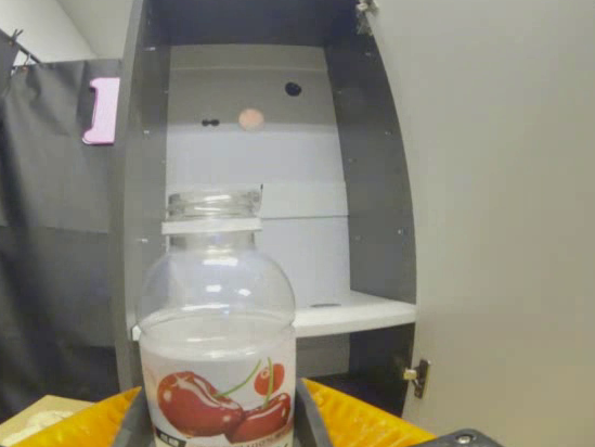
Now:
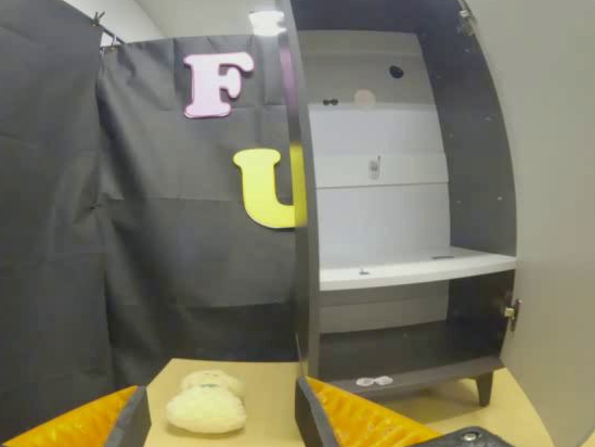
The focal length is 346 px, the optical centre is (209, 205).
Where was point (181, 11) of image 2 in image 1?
[110, 35]
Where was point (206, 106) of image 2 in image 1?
[103, 132]
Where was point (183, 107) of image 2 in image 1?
[82, 133]
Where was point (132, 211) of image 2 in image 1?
[16, 238]
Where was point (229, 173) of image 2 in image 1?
[114, 203]
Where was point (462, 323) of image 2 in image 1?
[365, 384]
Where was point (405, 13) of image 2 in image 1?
[302, 19]
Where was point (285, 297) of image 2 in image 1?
hidden
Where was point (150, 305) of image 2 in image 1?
[28, 338]
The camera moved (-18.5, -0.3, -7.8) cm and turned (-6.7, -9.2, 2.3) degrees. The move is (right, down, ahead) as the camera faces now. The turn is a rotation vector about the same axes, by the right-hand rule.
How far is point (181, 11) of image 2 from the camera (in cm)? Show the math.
In image 1: (110, 35)
Lens distortion: too large to triangulate
Estimated depth: about 255.4 cm
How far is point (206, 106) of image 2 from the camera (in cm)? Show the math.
In image 1: (103, 132)
Lens distortion: too large to triangulate
Estimated depth: about 124.5 cm
